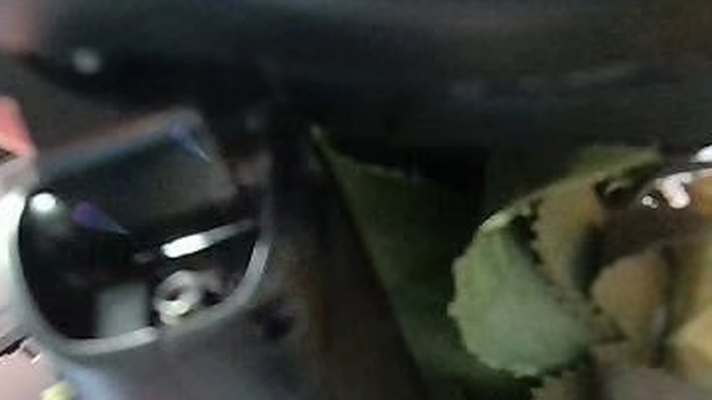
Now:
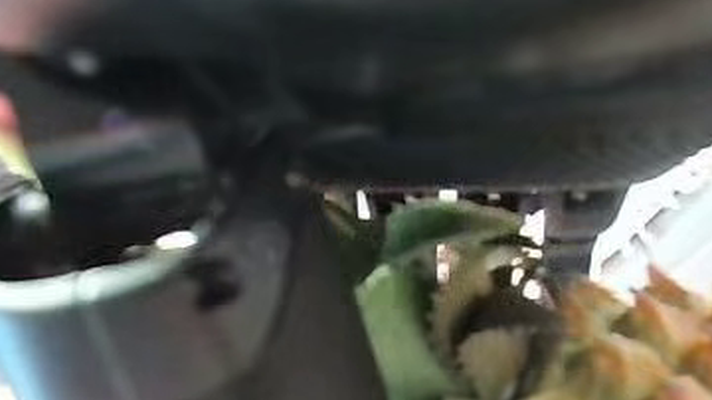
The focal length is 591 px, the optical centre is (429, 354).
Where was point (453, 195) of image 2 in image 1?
hidden
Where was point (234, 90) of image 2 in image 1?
on the gripper
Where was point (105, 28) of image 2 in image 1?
on the gripper
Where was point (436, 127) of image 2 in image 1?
on the gripper
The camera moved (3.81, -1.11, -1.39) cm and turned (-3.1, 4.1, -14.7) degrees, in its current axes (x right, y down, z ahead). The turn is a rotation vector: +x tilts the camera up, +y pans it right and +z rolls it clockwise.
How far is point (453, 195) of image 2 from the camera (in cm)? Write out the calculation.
In image 1: hidden, so can't triangulate
Depth ≈ 9.9 cm
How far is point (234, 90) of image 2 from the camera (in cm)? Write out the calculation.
In image 1: it moves with the camera, so can't triangulate
Depth ≈ 5.5 cm
